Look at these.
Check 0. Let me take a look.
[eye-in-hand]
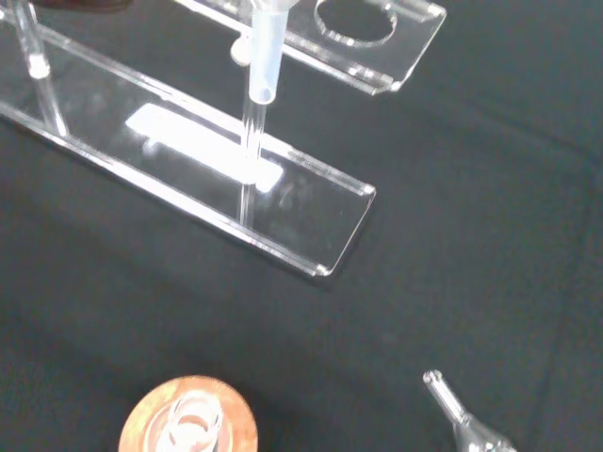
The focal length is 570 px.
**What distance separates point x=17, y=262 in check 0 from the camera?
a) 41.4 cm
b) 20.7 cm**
a

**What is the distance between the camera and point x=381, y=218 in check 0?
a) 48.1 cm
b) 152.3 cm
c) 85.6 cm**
a

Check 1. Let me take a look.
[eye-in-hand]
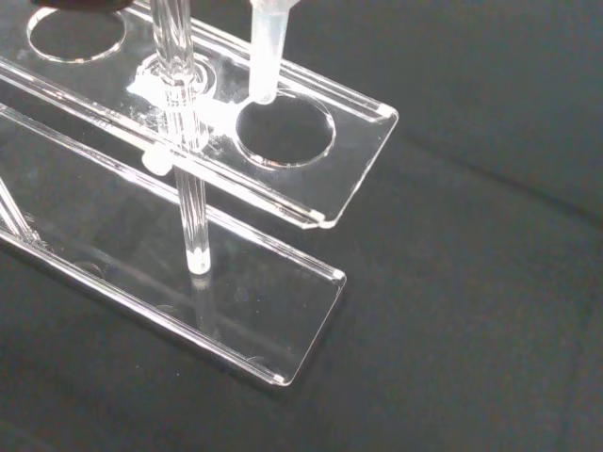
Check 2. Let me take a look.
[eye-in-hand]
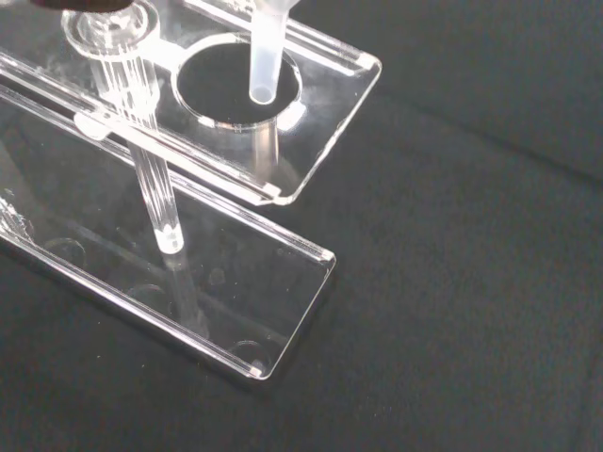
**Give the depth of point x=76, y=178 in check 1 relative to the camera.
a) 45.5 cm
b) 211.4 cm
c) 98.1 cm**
a

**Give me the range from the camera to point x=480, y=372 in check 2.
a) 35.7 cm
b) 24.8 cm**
a

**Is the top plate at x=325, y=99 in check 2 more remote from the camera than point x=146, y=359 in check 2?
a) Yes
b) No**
b

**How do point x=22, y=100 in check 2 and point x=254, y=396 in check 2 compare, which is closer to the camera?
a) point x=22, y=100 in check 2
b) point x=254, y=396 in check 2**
b

